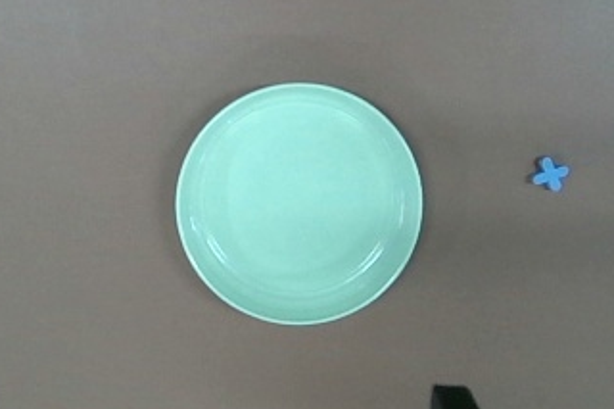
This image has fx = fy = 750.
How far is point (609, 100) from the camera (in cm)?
61.7
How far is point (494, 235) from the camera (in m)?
0.63
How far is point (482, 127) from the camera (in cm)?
62.0
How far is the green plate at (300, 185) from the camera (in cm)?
61.2
